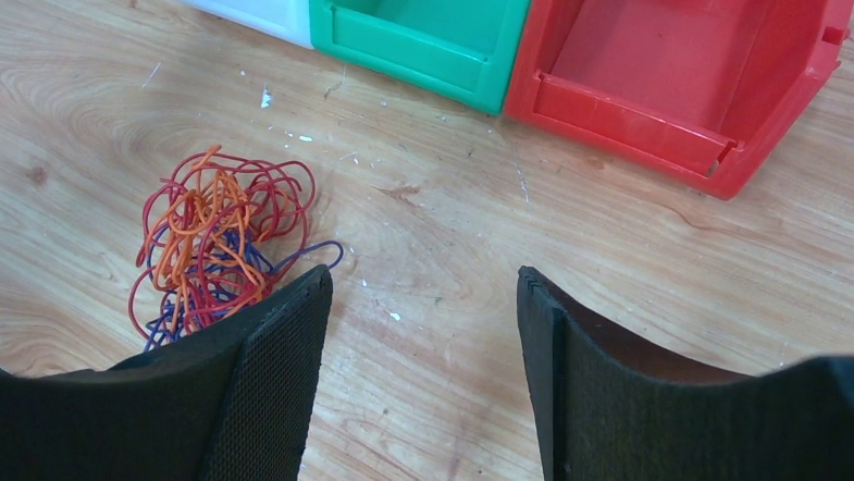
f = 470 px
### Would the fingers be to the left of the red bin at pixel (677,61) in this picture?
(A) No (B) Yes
B

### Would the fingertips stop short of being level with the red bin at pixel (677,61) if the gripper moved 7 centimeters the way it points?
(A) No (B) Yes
B

